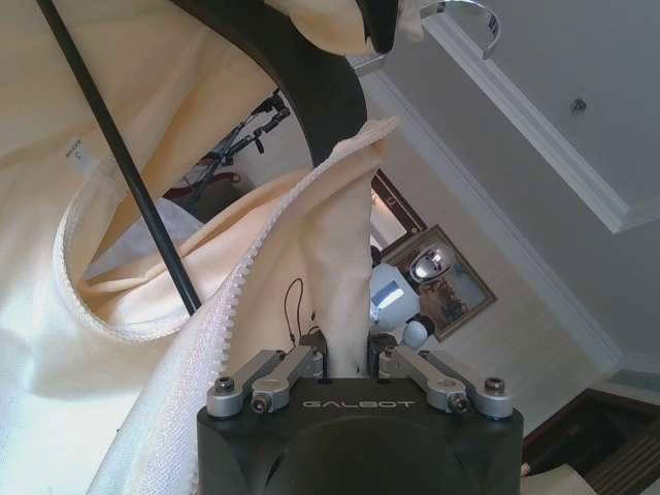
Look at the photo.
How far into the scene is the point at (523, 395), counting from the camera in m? 3.20 m
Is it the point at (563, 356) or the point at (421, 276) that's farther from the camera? the point at (563, 356)
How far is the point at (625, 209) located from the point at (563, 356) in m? 1.38 m
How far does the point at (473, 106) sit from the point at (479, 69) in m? 0.27 m
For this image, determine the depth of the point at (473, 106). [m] 2.88 m
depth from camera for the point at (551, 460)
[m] 2.97 m
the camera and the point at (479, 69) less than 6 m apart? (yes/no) yes
